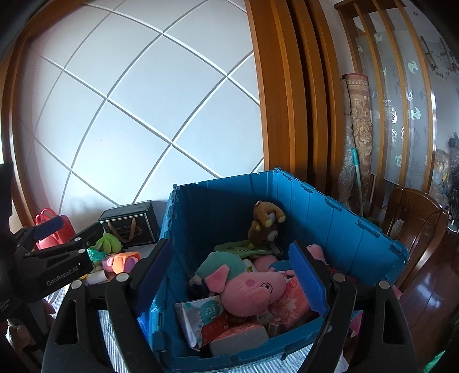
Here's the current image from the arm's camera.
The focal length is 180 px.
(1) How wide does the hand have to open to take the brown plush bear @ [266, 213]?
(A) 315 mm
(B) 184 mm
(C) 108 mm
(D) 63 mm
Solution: (C)
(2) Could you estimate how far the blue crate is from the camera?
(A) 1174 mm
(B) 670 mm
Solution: (B)
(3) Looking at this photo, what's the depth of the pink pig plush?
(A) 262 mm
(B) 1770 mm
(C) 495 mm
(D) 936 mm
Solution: (A)
